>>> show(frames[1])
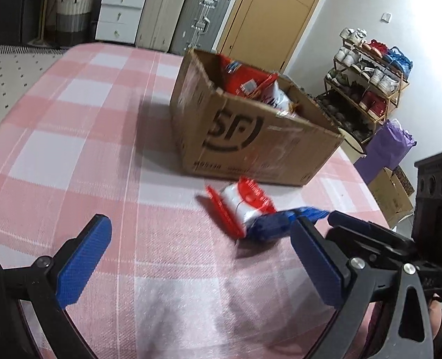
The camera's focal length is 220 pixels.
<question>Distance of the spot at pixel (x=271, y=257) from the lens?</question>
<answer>263 millimetres.</answer>
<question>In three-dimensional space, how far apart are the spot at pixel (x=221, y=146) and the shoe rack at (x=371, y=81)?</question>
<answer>2035 millimetres.</answer>
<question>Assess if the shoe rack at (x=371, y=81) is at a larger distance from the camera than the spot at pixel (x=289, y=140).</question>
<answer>Yes.</answer>
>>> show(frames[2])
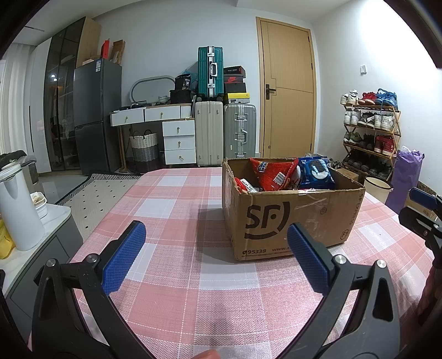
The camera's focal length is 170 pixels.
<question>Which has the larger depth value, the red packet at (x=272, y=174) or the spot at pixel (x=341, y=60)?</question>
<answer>The spot at pixel (x=341, y=60).</answer>
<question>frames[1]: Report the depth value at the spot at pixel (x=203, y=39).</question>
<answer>1835 millimetres.</answer>
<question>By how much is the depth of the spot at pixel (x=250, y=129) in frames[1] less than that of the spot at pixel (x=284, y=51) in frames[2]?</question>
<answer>2004 millimetres.</answer>
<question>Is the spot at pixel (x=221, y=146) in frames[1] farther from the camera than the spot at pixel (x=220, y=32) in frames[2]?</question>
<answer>No.</answer>
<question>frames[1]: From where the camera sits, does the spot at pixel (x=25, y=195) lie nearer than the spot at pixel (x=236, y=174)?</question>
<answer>Yes.</answer>
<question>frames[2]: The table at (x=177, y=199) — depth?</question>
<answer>488 millimetres.</answer>
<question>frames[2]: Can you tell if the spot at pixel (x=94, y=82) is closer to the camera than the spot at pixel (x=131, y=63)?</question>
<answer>Yes.</answer>
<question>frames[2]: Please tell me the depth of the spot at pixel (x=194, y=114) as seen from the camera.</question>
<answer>2042 millimetres.</answer>
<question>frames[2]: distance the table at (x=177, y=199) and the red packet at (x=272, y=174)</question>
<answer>289 millimetres.</answer>
